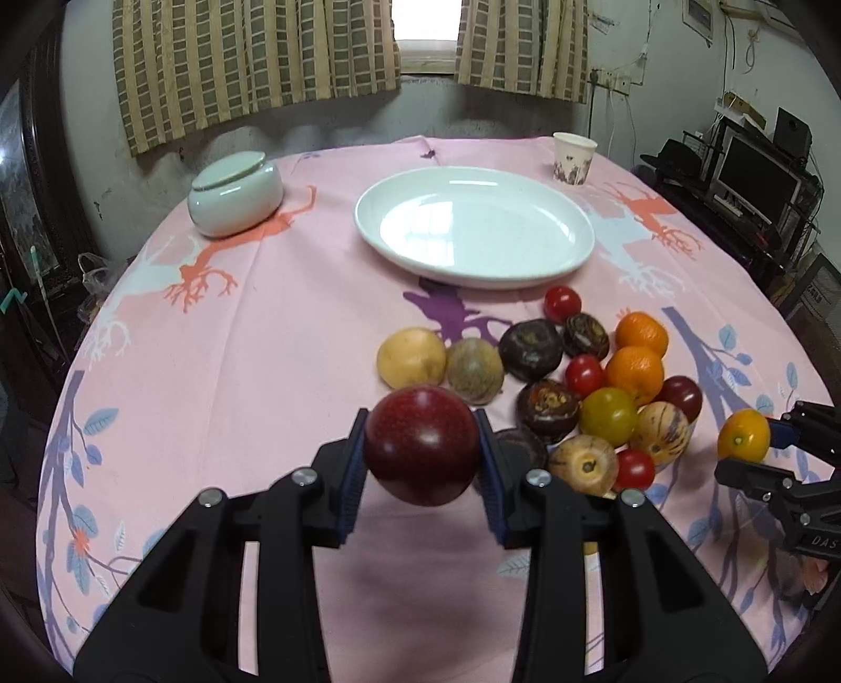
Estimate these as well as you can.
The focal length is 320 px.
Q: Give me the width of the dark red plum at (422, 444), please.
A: 3.5 cm
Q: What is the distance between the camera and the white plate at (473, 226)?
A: 34.1 cm
